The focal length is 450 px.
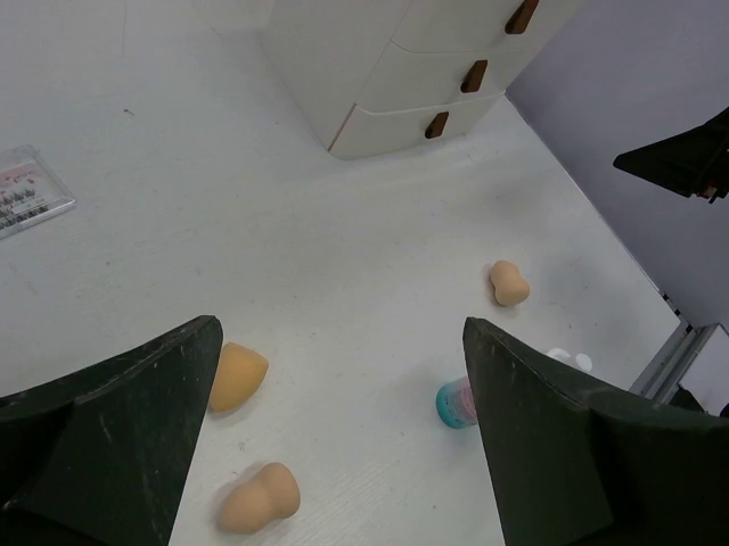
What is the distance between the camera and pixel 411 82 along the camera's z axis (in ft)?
1.479

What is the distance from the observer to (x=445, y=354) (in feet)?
1.520

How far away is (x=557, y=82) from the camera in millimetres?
746

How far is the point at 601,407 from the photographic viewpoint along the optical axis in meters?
0.073

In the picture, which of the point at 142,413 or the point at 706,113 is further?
the point at 706,113

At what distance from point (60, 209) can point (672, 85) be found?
0.783 meters

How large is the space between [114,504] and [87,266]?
0.316 metres

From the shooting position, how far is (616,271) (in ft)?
2.188

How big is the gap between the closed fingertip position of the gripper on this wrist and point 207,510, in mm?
244

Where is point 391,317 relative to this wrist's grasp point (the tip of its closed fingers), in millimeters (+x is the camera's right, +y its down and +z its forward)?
(41, 24, 305)

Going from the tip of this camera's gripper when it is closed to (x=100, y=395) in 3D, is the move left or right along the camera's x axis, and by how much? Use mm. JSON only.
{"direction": "left", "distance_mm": 43}

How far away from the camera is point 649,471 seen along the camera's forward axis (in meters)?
0.055

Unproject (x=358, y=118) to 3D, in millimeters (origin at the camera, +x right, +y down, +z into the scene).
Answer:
(2, -167, 469)

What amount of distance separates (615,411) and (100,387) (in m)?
0.093

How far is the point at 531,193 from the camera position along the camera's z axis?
2.161 feet

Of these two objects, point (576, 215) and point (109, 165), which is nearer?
point (109, 165)

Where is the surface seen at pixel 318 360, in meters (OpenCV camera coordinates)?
(-0.034, 0.074, 0.401)

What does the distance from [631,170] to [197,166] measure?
1.435 ft

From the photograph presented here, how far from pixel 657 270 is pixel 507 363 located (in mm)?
783

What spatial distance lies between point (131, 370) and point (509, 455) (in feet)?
0.289

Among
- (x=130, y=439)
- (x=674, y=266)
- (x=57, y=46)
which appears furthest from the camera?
(x=674, y=266)

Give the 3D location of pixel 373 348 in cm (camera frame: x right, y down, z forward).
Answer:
(1.6, 6.8, 43.0)

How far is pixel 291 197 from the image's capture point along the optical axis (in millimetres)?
468

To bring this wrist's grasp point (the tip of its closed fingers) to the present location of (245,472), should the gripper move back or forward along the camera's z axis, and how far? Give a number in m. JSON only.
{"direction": "forward", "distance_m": 0.187}

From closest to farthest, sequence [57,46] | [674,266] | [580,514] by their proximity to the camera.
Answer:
[580,514]
[57,46]
[674,266]

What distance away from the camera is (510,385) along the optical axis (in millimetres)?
104

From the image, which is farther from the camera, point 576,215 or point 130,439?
point 576,215
